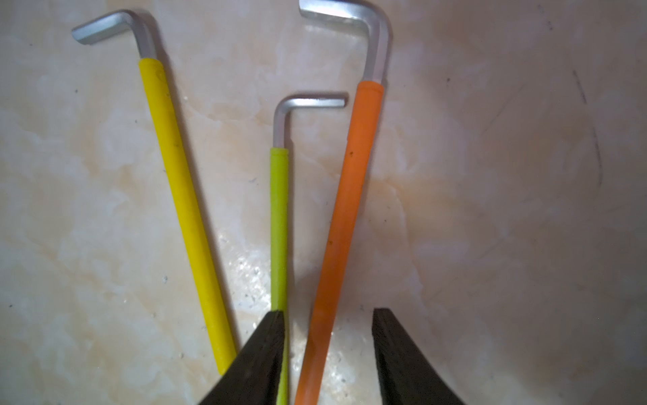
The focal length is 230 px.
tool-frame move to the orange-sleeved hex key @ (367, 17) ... right: 1.8cm / up: 11.0cm / forward: 6.0cm
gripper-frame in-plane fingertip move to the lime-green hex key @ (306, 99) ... left: 0.8cm / up: 8.0cm
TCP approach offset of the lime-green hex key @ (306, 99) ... 4.7cm
